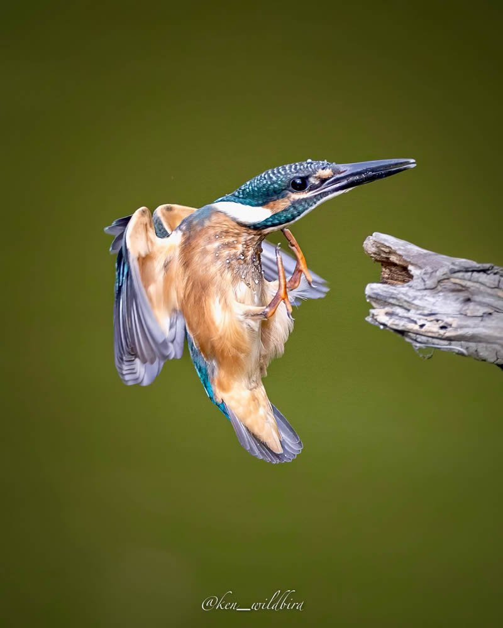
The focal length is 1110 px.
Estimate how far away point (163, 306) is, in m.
0.45
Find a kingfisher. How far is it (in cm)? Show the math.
Location: (226, 289)
Opposite edges: (145, 385), (288, 164)
Span in the image = sqrt((288 - 145)^2 + (385 - 164)^2) = 263 px
Actual span ≈ 10.5 cm
Depth = focal length * actual span / span in the image = 1110 * 10.5 / 263 = 44.3 cm
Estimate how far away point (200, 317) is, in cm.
44.0
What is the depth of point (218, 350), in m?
0.44
